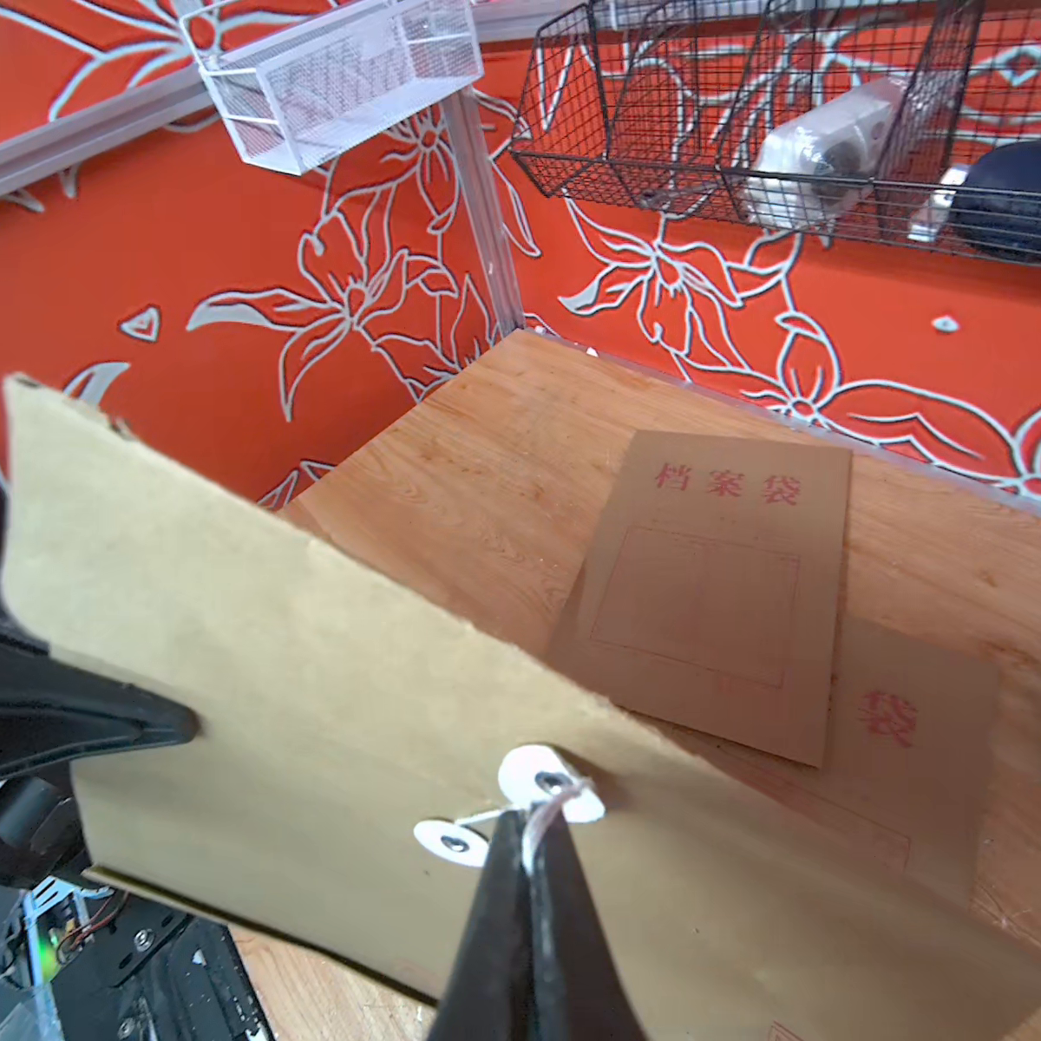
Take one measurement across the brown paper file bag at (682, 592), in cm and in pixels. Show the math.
Actual size ≈ 22.9 cm
Opposite edges: (585, 583), (836, 607)
Size in pixels = √((836 - 585)² + (607 - 583)²) = 252 px
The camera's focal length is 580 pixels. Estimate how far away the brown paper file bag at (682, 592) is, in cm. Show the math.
Distance from the camera = focal length × actual size / size in pixels = 580 × 22.9 / 252 = 52.7 cm
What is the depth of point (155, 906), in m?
0.480
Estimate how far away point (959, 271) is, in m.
0.504
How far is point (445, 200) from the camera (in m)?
0.854
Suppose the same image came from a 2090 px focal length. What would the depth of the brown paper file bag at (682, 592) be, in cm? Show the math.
Distance from the camera = focal length × actual size / size in pixels = 2090 × 22.9 / 252 = 189.9 cm
